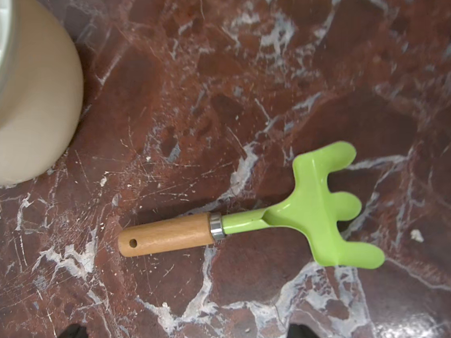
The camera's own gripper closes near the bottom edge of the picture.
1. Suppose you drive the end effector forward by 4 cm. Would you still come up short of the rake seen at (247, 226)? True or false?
true
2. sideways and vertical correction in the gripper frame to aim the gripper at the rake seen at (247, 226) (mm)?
right: 43 / down: 27
